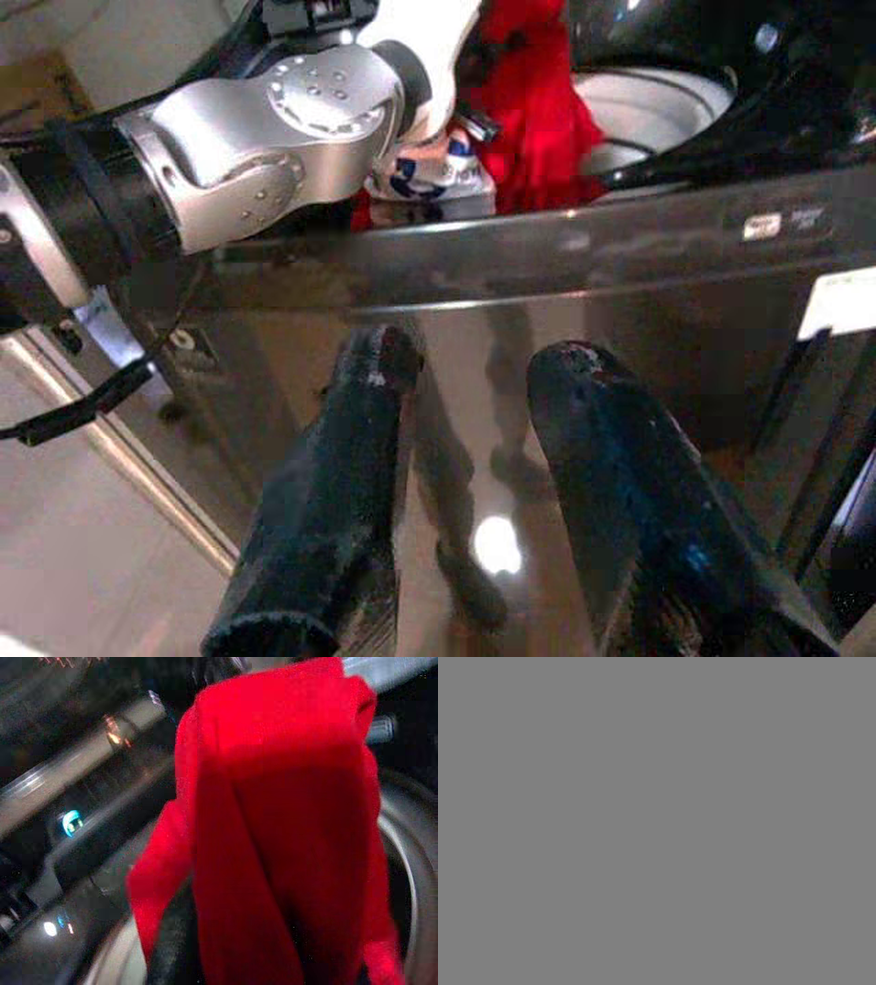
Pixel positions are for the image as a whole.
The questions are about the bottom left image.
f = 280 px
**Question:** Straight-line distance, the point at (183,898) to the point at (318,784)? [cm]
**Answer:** ~3.9cm

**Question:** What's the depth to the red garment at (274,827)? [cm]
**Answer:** ~5.9cm

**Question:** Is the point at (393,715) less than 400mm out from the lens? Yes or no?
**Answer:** yes

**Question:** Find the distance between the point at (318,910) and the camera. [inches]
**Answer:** ~2.4in

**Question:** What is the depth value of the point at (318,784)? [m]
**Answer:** ~0.057m

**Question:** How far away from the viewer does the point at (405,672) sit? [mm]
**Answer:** ~221mm

